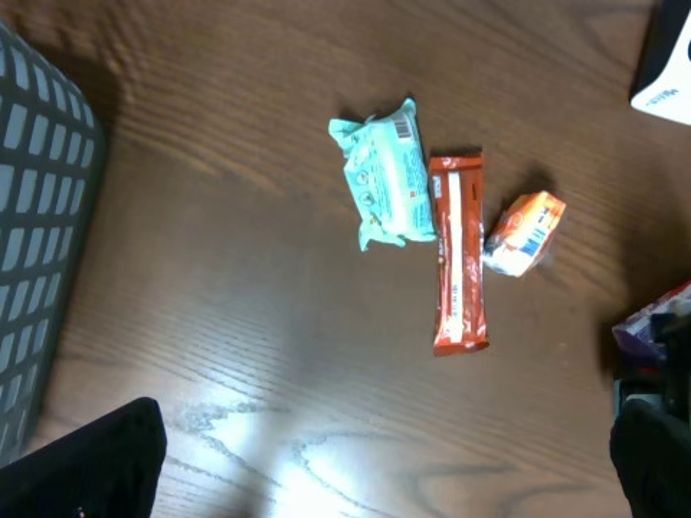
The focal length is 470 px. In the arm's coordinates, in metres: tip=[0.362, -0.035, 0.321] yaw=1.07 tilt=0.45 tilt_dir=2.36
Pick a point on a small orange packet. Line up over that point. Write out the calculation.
Small orange packet: pixel (458, 177)
Where the gripper would land: (335, 286)
Gap right in the image ≈ 0.105 m
Gap up in the image ≈ 0.097 m
Image right, in the arm's axes = (cos(yaw), sin(yaw)) = (cos(1.07), sin(1.07)) = (0.480, 0.877)
Image up, in the arm's axes = (-sin(yaw), cos(yaw)) = (-0.877, 0.480)
Move = gap right × image right + gap up × image up = 0.105 × (0.480, 0.877) + 0.097 × (-0.877, 0.480) = (-0.035, 0.139) m
Goal = tip + move = (0.362, -0.035) + (-0.035, 0.139) = (0.327, 0.104) m
Length of the move = √((-0.035)² + 0.139²) = 0.143 m
Lined up to begin with (within 0.02 m)? 0.143 ≥ 0.02, so no
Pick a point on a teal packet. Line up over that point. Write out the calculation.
Teal packet: pixel (380, 144)
Where the gripper would land: (335, 286)
Gap right in the image ≈ 0.034 m
Gap up in the image ≈ 0.120 m
Image right, in the arm's axes = (cos(yaw), sin(yaw)) = (cos(1.07), sin(1.07)) = (0.480, 0.877)
Image up, in the arm's axes = (-sin(yaw), cos(yaw)) = (-0.877, 0.480)
Move = gap right × image right + gap up × image up = 0.034 × (0.480, 0.877) + 0.120 × (-0.877, 0.480) = (-0.089, 0.087) m
Goal = tip + move = (0.362, -0.035) + (-0.089, 0.087) = (0.273, 0.052) m
Length of the move = √((-0.089)² + 0.087²) = 0.124 m
Lined up to begin with (within 0.02 m)? 0.124 ≥ 0.02, so no
